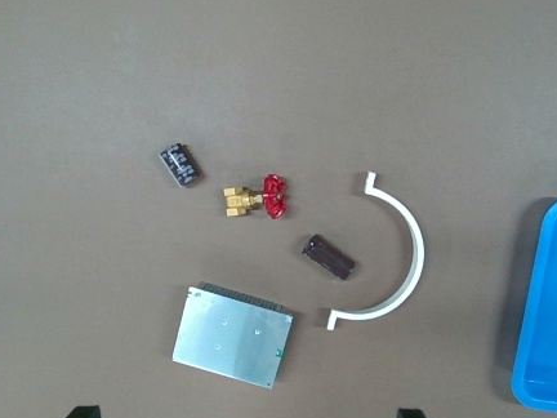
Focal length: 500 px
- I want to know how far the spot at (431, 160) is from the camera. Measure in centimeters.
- around 60.4 cm
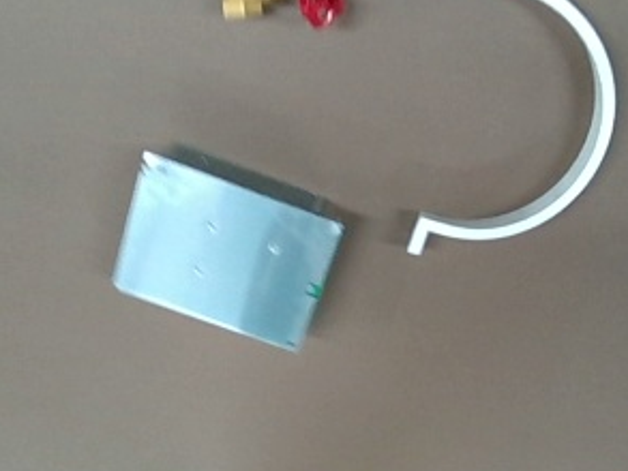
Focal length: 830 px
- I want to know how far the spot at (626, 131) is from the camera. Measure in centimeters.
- around 50.9 cm
